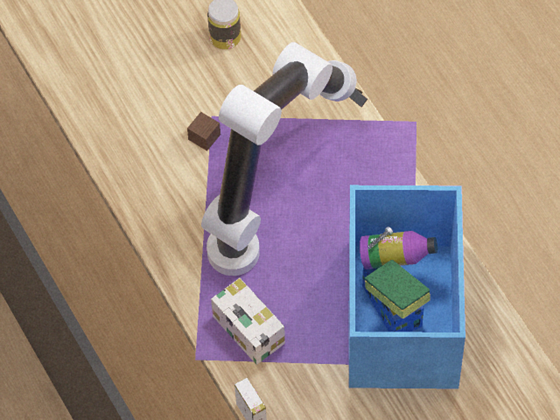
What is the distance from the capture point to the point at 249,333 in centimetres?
400.5

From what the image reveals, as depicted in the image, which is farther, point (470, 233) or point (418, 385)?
point (470, 233)

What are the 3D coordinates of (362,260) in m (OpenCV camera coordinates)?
(0.150, 0.091, 4.016)

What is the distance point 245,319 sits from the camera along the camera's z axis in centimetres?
401.9

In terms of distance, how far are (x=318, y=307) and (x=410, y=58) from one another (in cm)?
112.5

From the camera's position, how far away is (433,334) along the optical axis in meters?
3.838

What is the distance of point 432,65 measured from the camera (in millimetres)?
5067

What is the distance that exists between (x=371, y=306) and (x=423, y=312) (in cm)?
9.8

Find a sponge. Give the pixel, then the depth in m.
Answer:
(397, 289), 3.951 m

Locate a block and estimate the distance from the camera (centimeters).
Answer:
[204, 131], 424.4 centimeters

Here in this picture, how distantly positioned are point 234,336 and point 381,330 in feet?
0.895

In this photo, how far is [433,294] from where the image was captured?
13.504 feet

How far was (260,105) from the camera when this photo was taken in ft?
12.483

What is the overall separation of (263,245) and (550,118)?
1075 millimetres

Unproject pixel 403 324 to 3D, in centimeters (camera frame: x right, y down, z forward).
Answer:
(22.5, 20.8, 403.4)

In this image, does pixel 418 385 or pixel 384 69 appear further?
pixel 384 69

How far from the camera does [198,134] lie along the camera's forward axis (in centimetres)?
424.1

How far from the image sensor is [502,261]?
482.5cm

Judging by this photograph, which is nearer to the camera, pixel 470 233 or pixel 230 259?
pixel 230 259
